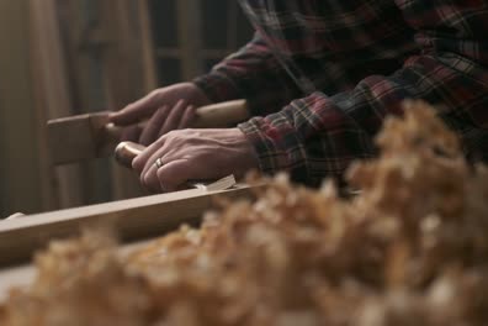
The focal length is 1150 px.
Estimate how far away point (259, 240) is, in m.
0.726
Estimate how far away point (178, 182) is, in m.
1.162
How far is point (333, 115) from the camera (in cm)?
115.5
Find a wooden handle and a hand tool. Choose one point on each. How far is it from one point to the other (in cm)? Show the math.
Wooden handle: pixel (207, 116), depth ≈ 143.9 cm
Hand tool: pixel (106, 135), depth ≈ 145.9 cm
Difference across the image ≈ 13.0 cm
Depth difference = 145.9 - 143.9 = 2.0 cm
Straight-line distance = sqrt(difference across the image^2 + depth difference^2) = sqrt(13.0^2 + 2.0^2) = 13.2 cm
